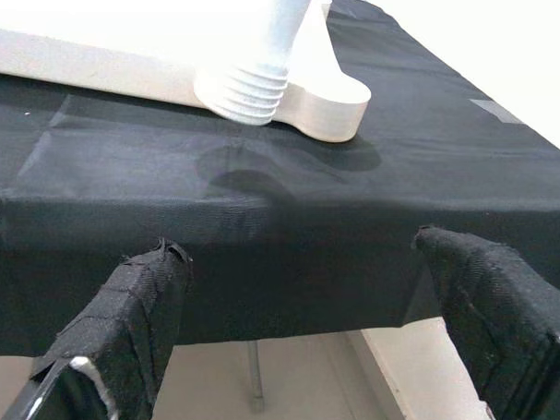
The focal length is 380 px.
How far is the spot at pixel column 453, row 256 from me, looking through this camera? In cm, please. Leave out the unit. 8.9
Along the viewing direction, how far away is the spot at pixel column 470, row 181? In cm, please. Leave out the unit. 28.7
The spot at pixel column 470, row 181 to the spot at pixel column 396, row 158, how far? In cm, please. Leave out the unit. 6.0
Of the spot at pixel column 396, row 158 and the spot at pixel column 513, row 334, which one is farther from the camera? spot at pixel column 396, row 158
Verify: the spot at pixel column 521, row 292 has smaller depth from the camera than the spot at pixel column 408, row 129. Yep.
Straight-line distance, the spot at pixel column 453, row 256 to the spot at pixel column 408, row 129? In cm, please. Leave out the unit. 27.6
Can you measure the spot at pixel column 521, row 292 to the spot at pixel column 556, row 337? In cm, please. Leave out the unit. 1.0
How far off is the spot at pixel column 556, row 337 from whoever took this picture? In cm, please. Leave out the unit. 6.1
